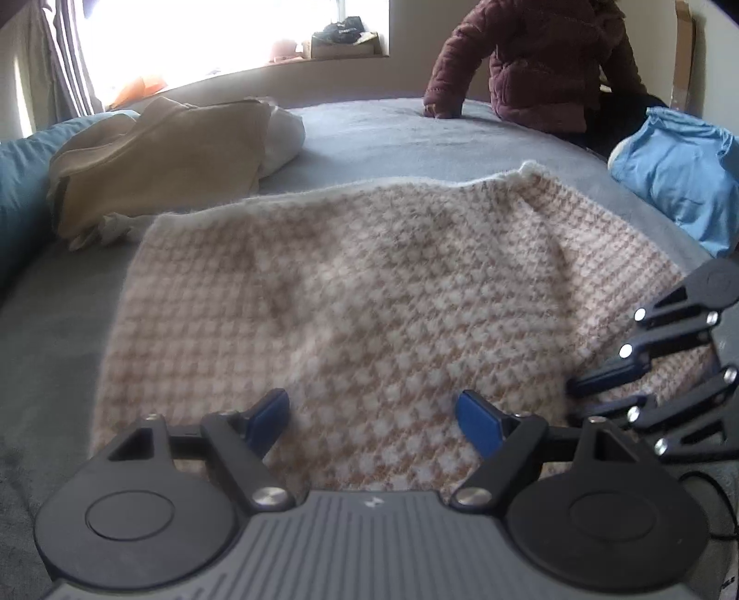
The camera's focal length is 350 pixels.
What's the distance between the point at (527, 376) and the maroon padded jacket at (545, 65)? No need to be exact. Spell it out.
eight hundred eighty-two millimetres
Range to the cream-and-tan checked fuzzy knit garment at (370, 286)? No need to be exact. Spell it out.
two hundred ten millimetres
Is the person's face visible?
No, it's out of frame.
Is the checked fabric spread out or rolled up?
Spread out.
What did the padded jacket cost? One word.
Unknown
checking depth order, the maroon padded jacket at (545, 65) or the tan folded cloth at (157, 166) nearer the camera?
the tan folded cloth
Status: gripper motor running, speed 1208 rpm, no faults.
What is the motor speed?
1208 rpm
